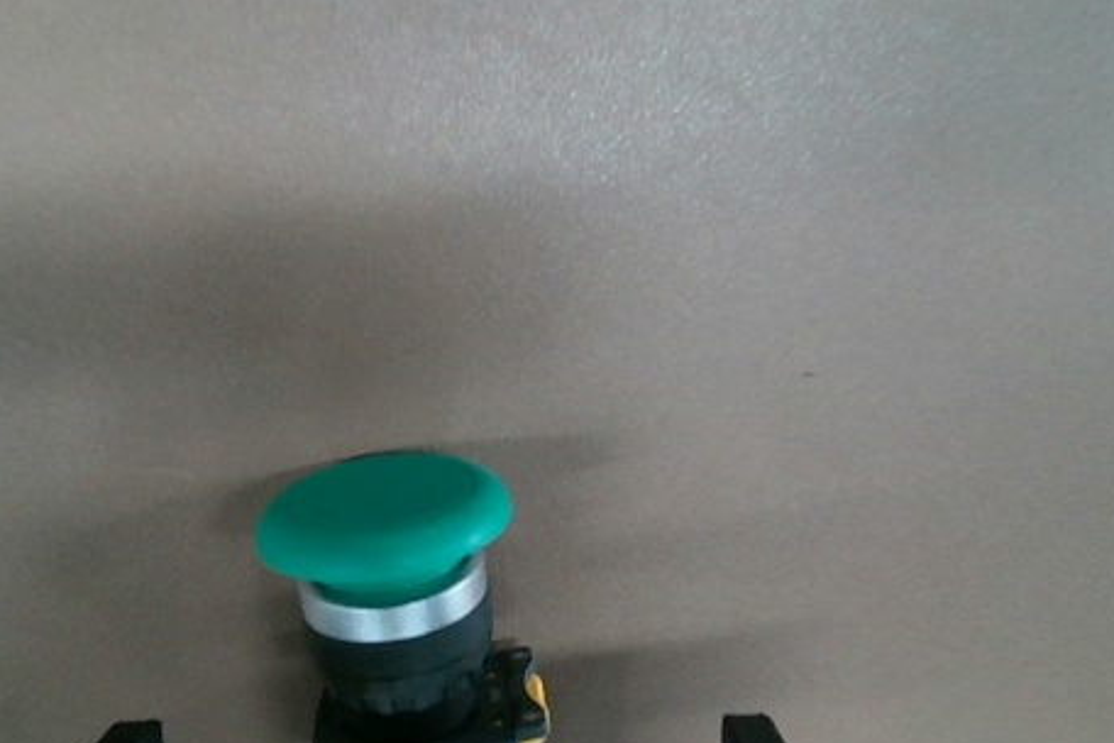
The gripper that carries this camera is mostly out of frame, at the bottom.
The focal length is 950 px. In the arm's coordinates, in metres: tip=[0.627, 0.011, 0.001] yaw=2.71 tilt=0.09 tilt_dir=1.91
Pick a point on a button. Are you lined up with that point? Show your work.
Button: pixel (416, 729)
Spot straight below the gripper: (444, 734)
Gap right in the image ~ -0.005 m
Gap up in the image ~ 0.009 m
Image right, in the arm's axes = (cos(yaw), sin(yaw)) = (cos(2.71), sin(2.71)) = (-0.908, 0.418)
Image up, in the arm's axes = (-sin(yaw), cos(yaw)) = (-0.418, -0.908)
Move = gap right * image right + gap up * image up = -0.005 * (-0.908, 0.418) + 0.009 * (-0.418, -0.908) = (0.001, -0.010) m
New position = tip + move = (0.627, 0.011) + (0.001, -0.010) = (0.628, 0.001) m
Length of the move = sqrt(0.001**2 + (-0.010)**2) = 0.010 m
Lined up (within 0.02 m)? 0.010 < 0.02, so yes
